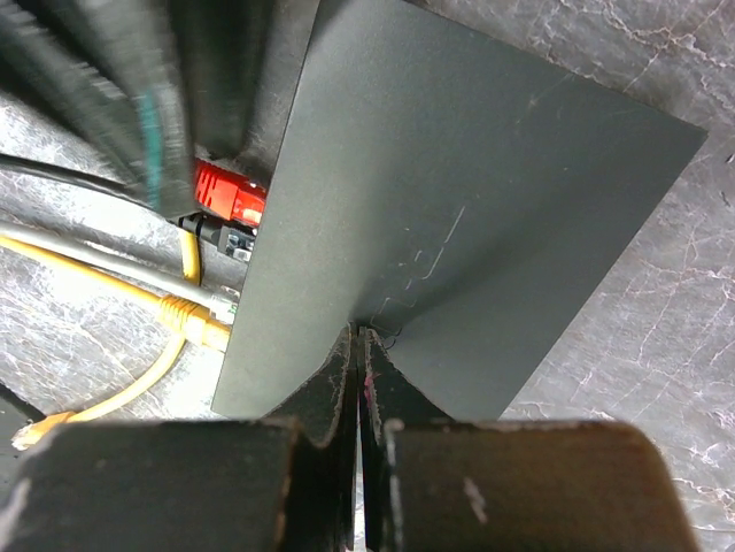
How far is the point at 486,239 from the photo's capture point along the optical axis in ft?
0.429

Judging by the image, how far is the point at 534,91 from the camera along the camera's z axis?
0.112 metres

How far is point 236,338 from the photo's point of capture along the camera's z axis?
162 millimetres

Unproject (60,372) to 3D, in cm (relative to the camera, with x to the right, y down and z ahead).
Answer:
(-15.6, 4.8, 22.7)

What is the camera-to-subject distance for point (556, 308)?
0.138 metres

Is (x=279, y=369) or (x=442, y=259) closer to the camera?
(x=442, y=259)

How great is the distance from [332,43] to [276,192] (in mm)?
44

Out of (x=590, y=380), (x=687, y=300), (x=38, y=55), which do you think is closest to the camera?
(x=38, y=55)

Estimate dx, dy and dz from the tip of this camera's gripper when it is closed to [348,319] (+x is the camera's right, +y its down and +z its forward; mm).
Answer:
(-4, -7, 1)

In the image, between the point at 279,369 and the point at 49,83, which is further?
the point at 279,369

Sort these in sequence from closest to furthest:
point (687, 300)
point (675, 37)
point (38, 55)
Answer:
point (38, 55)
point (675, 37)
point (687, 300)

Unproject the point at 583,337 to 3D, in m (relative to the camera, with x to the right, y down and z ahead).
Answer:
(0.081, 0.022, 0.165)

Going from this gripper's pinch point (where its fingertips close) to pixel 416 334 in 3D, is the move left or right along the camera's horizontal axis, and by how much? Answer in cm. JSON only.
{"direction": "right", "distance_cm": 1.9}

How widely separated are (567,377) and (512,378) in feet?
0.121

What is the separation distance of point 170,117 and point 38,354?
18.5cm

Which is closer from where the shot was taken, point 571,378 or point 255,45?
point 255,45

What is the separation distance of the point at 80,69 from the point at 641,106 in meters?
0.134

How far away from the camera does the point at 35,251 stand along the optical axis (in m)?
0.189

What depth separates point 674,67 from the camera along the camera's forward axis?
0.123m

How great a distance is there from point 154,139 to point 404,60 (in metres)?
0.066

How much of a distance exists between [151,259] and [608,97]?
0.170 meters

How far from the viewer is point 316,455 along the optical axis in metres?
0.043

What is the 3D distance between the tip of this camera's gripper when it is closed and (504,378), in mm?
51

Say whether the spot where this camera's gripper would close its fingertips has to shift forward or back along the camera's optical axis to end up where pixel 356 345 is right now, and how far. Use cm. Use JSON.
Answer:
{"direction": "back", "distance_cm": 2.0}

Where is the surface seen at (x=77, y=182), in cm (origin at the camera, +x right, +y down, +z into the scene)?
(-10.3, -3.4, 15.9)

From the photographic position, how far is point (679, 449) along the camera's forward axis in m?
0.179

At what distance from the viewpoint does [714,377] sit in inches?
6.39
